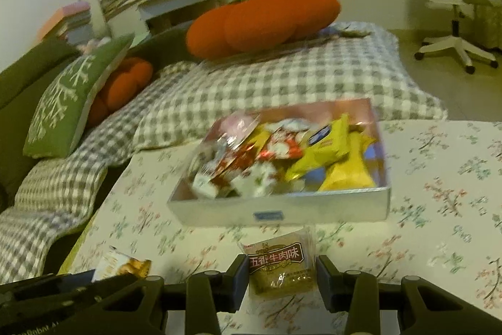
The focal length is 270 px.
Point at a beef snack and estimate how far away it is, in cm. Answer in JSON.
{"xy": [281, 266], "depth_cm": 13.7}
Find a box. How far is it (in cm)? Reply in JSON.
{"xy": [281, 213], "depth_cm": 28.1}
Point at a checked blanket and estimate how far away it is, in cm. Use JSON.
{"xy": [284, 73], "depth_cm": 43.6}
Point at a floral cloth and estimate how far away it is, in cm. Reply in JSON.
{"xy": [483, 206], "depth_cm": 24.2}
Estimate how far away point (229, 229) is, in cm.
31.4
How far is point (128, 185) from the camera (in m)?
0.439
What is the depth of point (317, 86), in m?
0.405
